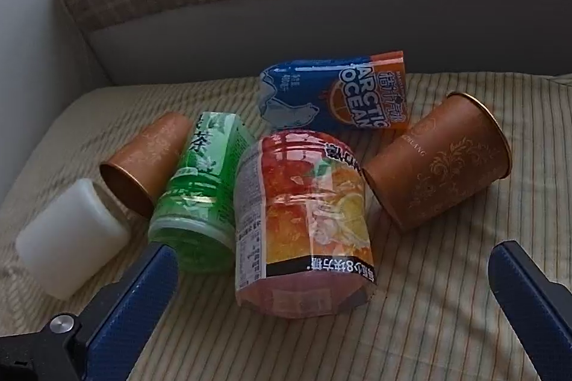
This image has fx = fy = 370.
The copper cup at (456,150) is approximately 2.3 inches in width.
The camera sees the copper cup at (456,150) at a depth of 8.6 inches.
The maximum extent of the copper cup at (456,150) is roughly 3.5 inches.
